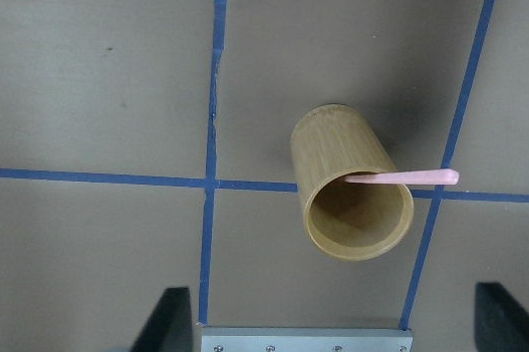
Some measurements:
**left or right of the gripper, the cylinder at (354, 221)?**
Right.

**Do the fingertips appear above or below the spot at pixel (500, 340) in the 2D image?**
Above.

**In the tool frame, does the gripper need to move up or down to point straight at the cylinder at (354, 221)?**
Down.

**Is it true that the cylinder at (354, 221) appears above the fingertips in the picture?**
Yes.

